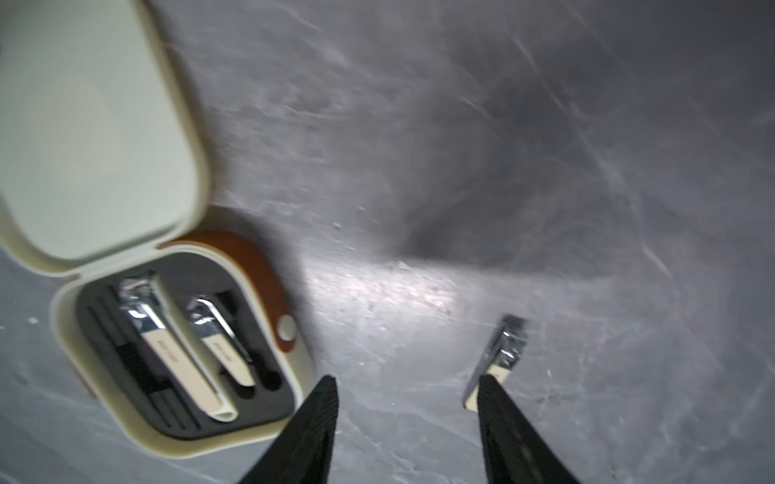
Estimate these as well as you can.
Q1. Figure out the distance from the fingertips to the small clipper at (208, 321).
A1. roughly 100 millimetres

